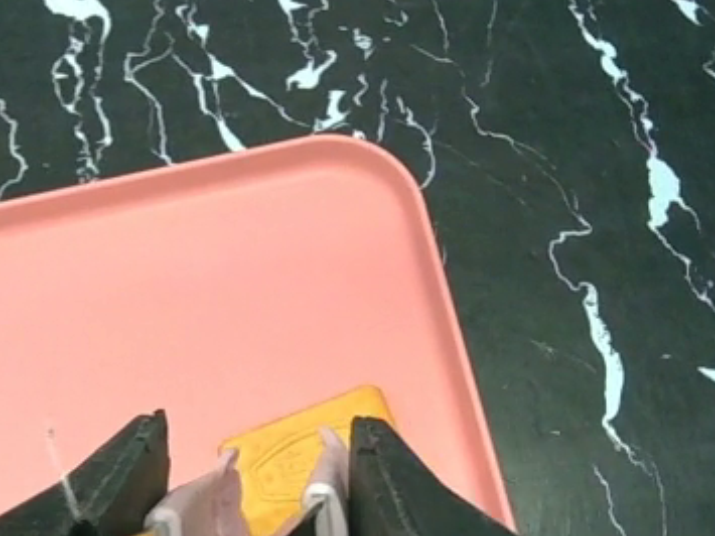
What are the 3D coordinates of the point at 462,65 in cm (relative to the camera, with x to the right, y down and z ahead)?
(3.9, -7.7, 34.3)

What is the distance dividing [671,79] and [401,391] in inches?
6.29

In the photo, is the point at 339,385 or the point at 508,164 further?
the point at 508,164

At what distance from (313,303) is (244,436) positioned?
2.06 inches

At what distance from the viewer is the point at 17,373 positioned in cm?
29.1

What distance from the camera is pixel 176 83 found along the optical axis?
341 mm

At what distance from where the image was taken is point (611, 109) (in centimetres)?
33.5

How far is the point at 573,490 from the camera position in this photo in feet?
0.92

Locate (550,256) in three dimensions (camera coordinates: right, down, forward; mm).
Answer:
(67, -3, 312)

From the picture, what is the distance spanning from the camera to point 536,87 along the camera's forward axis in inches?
13.36

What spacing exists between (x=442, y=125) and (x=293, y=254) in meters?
0.08

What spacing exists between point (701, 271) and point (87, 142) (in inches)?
8.98

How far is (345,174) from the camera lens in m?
0.32

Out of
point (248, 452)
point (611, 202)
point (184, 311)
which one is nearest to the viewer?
point (248, 452)

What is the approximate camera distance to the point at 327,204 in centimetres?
31.6

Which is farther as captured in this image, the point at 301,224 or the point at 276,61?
the point at 276,61

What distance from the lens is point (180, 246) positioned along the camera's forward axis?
12.17 inches

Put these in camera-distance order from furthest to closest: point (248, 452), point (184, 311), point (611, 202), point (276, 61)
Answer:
point (276, 61), point (611, 202), point (184, 311), point (248, 452)

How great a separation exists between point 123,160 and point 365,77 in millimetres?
97

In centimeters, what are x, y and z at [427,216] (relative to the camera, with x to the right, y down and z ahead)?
(2.3, -1.7, 30.3)

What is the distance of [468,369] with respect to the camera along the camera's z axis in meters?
0.28

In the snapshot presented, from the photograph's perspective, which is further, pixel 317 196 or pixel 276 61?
pixel 276 61
